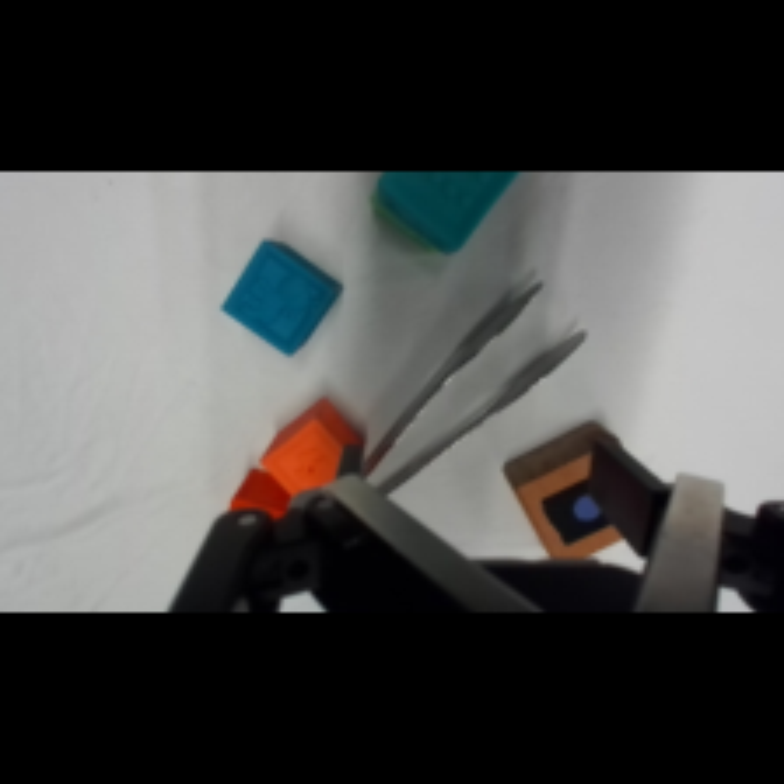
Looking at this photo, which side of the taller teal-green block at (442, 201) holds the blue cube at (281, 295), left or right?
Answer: left
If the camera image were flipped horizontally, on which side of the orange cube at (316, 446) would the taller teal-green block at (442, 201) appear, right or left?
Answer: left
